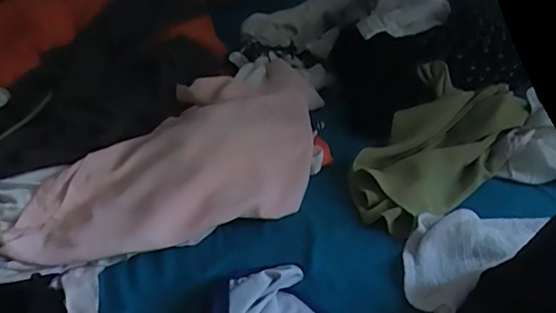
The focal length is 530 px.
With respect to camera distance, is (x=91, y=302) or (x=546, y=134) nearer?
(x=91, y=302)

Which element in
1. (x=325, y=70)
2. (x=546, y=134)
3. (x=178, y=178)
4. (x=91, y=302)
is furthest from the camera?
(x=325, y=70)

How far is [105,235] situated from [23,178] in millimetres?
141

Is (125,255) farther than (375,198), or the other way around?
(375,198)

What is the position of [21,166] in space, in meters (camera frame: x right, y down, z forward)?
(-0.324, 0.012, 0.669)

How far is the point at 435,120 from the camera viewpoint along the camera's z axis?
83.6cm

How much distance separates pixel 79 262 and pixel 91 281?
26 mm

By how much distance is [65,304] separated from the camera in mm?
575

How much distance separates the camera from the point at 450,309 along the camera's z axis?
57.0 centimetres

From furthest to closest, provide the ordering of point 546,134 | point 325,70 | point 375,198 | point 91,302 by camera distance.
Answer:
point 325,70 → point 546,134 → point 375,198 → point 91,302

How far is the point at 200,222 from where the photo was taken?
65.3cm

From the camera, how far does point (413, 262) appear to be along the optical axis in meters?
0.66

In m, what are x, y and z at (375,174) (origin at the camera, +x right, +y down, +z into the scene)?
(0.141, 0.026, 0.765)

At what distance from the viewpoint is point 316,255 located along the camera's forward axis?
66.0cm

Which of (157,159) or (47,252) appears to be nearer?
(47,252)

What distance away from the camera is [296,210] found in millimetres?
724

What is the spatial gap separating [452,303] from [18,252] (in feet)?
1.59

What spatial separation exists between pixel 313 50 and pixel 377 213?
0.48 metres

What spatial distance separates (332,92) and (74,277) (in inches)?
21.88

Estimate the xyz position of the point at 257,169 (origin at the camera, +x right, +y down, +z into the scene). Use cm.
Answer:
(-2.7, 1.8, 70.6)

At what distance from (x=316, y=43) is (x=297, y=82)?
0.18 metres

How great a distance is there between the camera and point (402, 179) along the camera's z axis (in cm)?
76.5

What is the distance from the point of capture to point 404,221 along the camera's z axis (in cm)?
70.4
